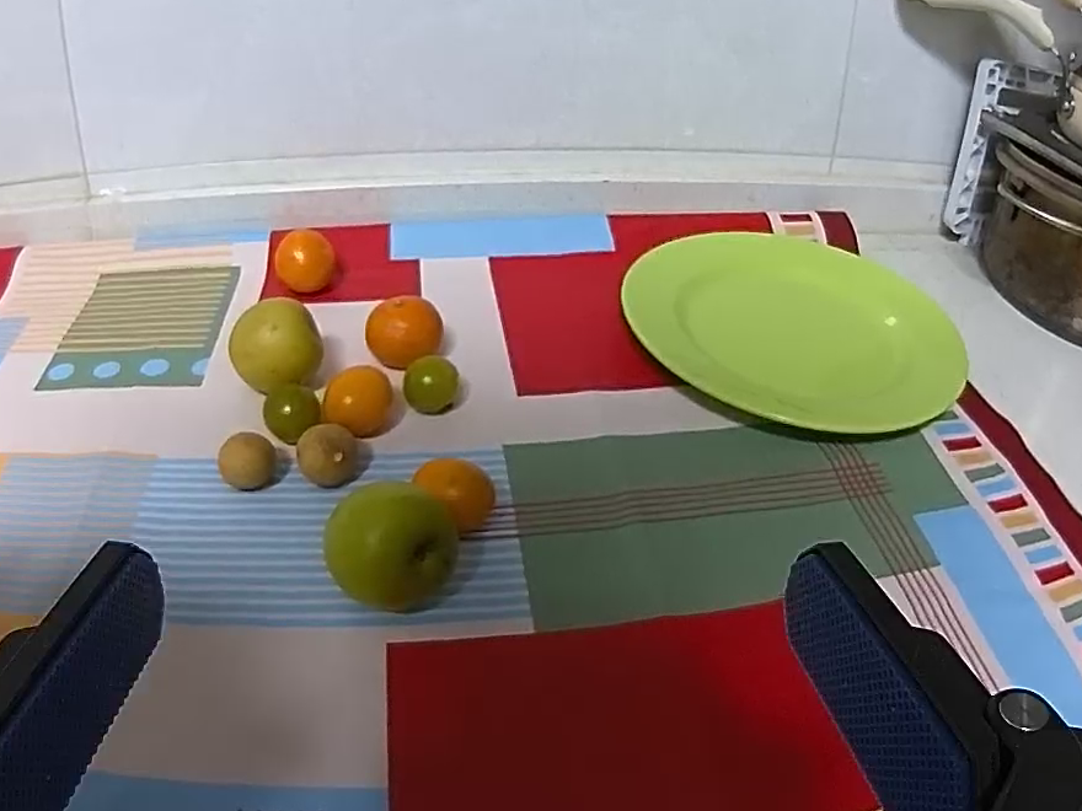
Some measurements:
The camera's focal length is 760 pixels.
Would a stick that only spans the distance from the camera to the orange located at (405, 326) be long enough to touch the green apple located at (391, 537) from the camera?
yes

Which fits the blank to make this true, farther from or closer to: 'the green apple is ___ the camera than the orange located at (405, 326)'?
closer to

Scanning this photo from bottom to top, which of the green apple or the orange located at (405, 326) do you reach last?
the orange

